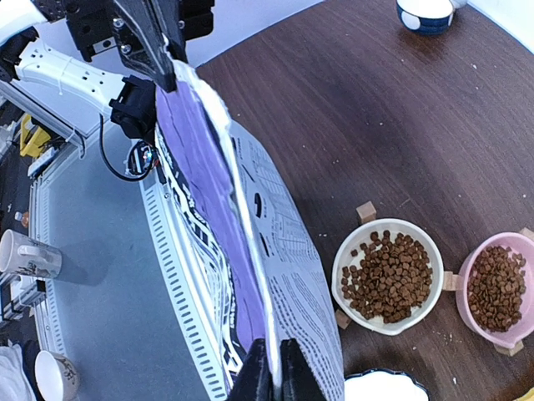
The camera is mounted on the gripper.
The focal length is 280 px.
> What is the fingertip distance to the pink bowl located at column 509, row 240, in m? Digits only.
0.326
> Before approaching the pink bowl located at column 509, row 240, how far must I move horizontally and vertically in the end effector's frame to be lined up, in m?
right: 0.283; down: 0.060
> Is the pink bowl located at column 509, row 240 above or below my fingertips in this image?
above
